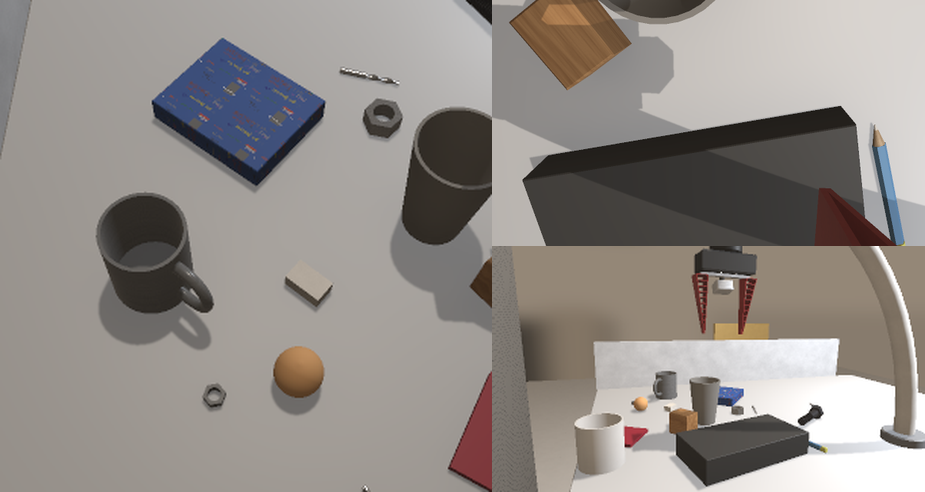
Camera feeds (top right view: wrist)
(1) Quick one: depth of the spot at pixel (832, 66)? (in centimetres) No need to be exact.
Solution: Somewhere near 32 cm.
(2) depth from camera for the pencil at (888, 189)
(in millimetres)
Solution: Around 337 mm.
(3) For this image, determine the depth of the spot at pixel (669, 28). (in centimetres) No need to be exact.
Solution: That's 32 cm.
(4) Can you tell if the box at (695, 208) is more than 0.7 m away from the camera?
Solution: nope
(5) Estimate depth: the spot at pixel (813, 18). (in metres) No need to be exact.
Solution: 0.31 m or so.
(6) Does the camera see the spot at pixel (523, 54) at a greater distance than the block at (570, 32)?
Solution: yep
